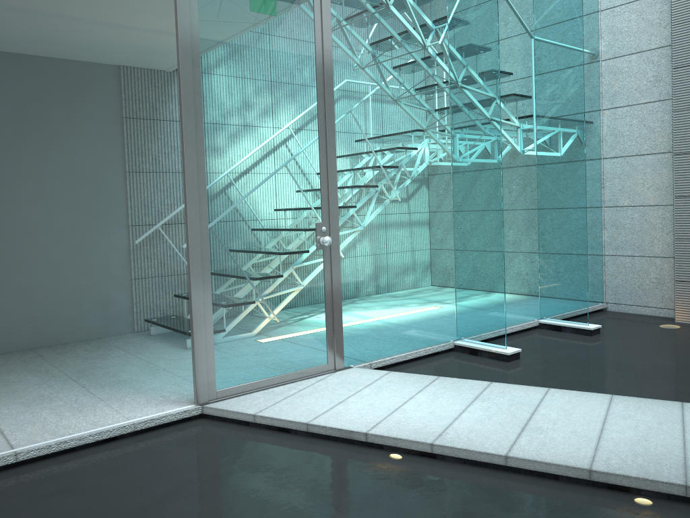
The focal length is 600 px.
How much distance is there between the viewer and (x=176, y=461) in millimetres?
2265

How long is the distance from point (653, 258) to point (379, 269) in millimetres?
2583

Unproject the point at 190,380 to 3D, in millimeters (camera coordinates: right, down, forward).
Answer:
(-815, 750, 3149)

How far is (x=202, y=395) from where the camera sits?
274 centimetres

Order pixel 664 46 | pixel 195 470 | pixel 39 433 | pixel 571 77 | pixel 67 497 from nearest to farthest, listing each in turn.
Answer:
pixel 67 497 → pixel 195 470 → pixel 39 433 → pixel 571 77 → pixel 664 46

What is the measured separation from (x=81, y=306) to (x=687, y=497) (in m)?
3.86

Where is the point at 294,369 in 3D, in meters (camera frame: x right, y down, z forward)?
(-0.26, 0.68, 3.07)

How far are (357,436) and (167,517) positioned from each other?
2.56 ft

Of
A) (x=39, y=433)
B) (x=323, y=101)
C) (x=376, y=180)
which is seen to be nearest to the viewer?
(x=39, y=433)

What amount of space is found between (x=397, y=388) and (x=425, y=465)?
2.40ft

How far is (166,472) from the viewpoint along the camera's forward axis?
217 centimetres

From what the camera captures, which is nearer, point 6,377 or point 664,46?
point 6,377

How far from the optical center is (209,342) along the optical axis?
2.77 m

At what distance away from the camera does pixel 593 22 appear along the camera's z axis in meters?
4.87

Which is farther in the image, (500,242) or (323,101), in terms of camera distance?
(500,242)

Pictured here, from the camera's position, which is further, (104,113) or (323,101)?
(104,113)

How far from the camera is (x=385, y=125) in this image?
3441mm

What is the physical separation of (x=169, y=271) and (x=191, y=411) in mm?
2179

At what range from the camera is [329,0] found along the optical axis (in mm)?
3169

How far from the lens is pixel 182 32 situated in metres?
2.66

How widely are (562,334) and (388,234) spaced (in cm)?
162

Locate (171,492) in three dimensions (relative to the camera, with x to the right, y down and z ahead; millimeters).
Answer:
(-583, 854, 2007)

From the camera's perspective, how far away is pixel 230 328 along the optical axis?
284 centimetres
